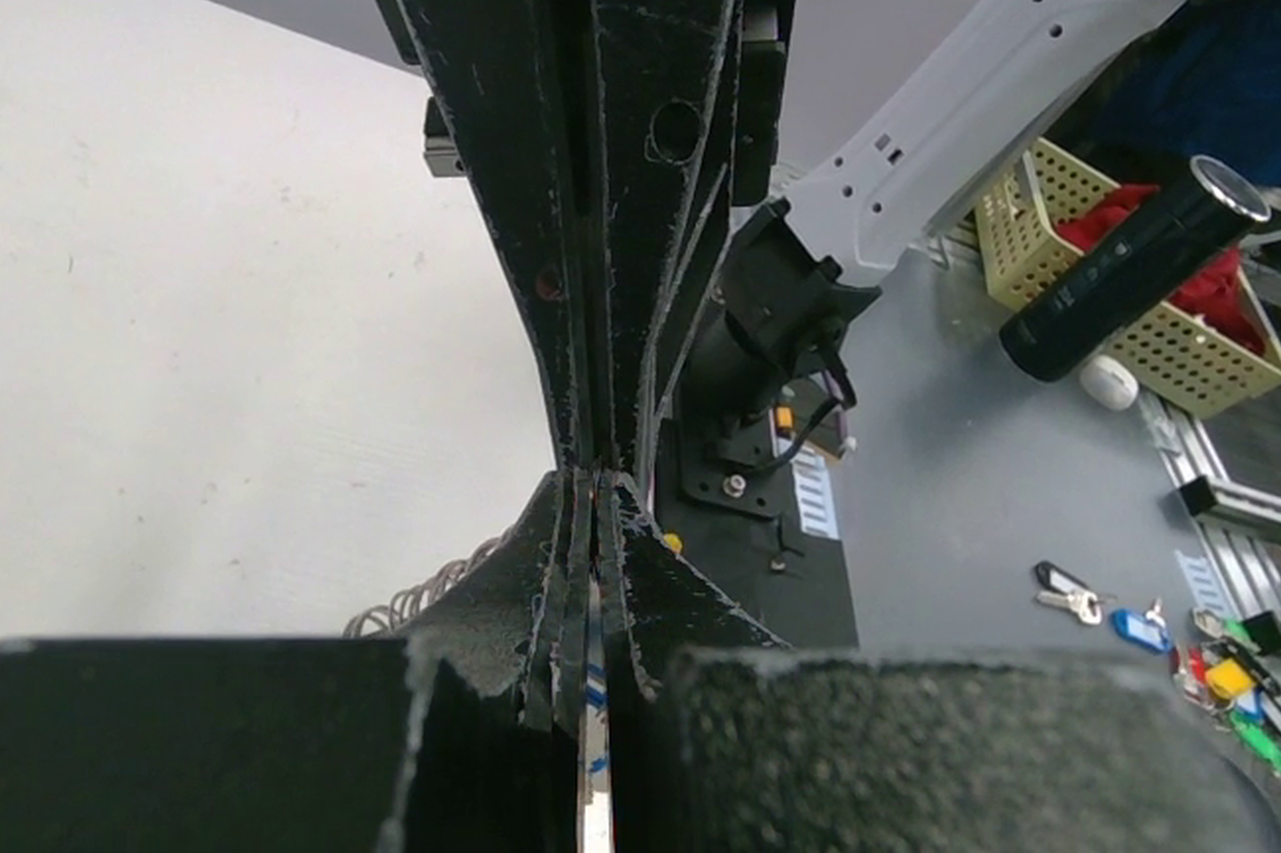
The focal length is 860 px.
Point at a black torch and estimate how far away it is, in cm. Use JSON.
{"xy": [1205, 207], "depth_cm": 62.1}
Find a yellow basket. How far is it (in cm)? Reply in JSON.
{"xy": [1181, 359], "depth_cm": 79.4}
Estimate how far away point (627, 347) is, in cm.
15.0
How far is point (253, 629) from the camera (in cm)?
38.4
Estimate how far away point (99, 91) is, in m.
0.538
